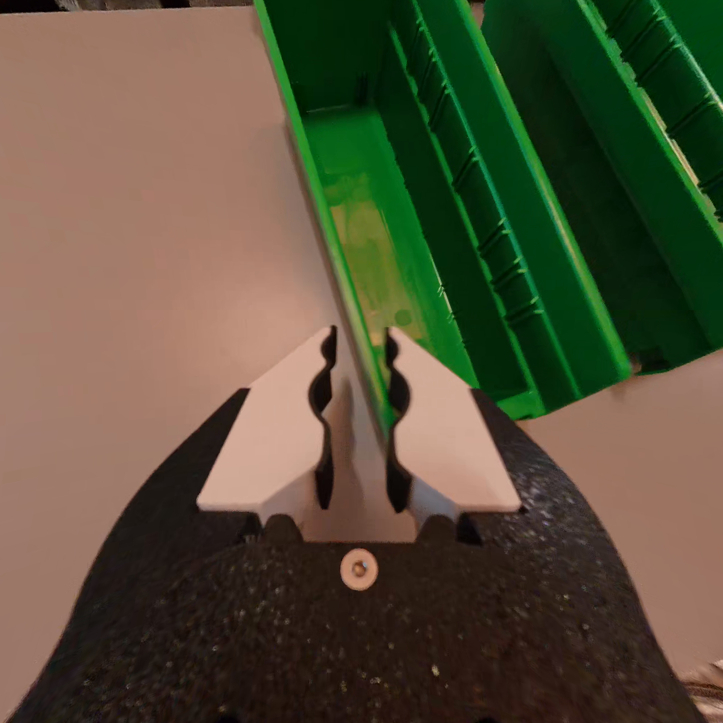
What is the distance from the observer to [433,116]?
0.623 ft

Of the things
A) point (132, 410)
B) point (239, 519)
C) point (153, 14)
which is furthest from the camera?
point (153, 14)

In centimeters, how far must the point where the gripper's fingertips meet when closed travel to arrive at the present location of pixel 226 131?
22.2

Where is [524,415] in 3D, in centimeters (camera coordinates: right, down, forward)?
(8.5, 2.8, 15.9)

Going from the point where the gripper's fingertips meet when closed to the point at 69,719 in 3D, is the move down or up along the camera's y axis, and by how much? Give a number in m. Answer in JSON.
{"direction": "down", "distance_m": 0.058}

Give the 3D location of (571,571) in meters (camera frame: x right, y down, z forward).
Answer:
(0.037, 0.037, 0.053)

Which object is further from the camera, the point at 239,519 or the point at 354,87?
the point at 354,87

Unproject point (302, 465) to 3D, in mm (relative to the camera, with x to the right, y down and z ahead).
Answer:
(-14, 25, 72)

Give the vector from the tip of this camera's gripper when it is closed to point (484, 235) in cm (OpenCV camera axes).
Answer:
(7.1, -5.9, 2.3)

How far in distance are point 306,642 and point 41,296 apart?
279mm

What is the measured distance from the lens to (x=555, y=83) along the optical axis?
0.628ft

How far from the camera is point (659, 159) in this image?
0.15 meters

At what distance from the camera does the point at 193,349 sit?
21.0 cm

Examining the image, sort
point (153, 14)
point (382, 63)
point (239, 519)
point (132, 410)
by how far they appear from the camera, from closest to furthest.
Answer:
point (239, 519) → point (132, 410) → point (382, 63) → point (153, 14)

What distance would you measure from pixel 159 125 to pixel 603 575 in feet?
1.16

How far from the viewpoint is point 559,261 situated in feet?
0.44

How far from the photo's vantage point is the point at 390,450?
7.5 centimetres

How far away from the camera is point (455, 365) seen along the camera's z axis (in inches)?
8.64

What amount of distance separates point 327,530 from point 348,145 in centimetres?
29.3

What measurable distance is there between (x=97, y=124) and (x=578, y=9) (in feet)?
1.08

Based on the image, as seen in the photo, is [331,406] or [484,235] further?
[331,406]

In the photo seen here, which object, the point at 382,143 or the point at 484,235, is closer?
the point at 484,235

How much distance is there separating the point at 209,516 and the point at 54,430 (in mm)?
209

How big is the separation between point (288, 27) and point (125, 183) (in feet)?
0.52

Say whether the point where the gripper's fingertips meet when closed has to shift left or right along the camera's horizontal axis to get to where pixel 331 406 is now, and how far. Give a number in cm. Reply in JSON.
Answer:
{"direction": "left", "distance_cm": 2.1}

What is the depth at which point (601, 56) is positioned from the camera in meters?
0.16

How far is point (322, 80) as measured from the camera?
23.2 centimetres
